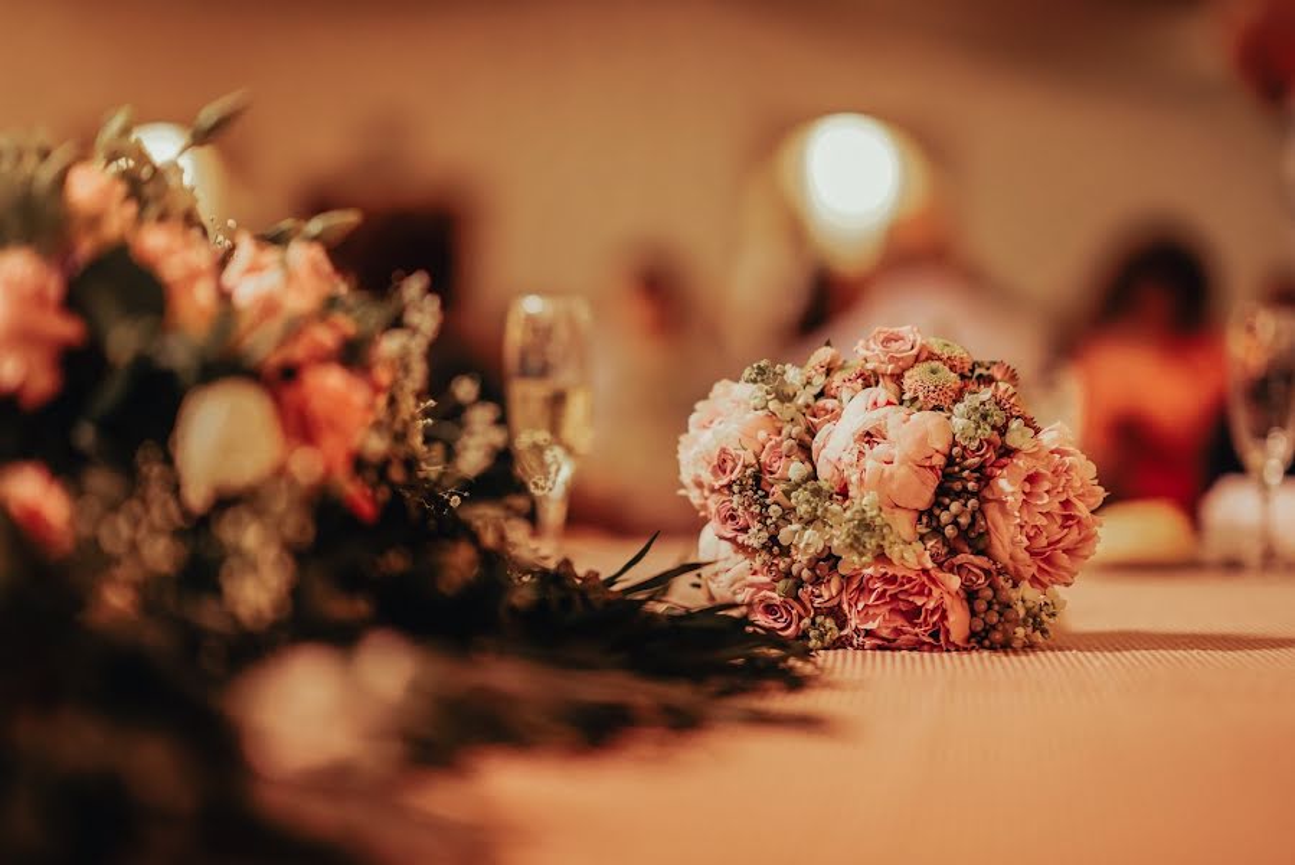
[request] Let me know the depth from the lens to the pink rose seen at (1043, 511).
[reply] 1.487 metres.
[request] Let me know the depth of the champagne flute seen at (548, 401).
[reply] 1.853 metres.
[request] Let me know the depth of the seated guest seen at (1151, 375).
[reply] 4.729 metres.
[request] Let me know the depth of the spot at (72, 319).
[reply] 1.205 metres.
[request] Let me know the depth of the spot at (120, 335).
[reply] 1.194 metres.
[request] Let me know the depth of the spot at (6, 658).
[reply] 1.070 metres.
